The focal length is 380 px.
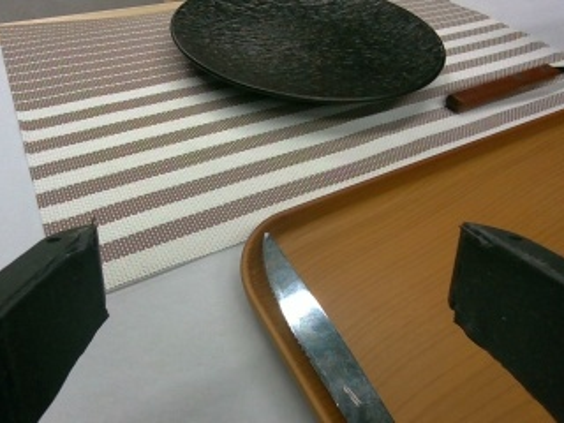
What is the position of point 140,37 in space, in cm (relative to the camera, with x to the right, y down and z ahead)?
(-12.0, -14.7, 31.3)

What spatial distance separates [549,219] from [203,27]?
26.4 centimetres

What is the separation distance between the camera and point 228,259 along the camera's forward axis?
172 millimetres

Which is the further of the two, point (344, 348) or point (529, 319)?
point (344, 348)

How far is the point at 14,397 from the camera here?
58 millimetres

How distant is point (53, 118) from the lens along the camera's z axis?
0.224 meters

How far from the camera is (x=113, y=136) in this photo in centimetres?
22.0

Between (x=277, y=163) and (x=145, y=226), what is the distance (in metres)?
0.084

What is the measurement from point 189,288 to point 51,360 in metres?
0.092

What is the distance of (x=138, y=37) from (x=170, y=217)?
209 millimetres

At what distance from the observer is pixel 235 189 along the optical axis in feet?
0.666

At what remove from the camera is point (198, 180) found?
0.669 ft

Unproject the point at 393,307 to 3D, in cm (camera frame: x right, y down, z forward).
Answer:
(4.6, 4.0, 16.4)

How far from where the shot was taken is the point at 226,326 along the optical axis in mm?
150

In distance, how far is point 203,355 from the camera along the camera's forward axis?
0.141 meters

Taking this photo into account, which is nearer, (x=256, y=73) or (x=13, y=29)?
(x=256, y=73)
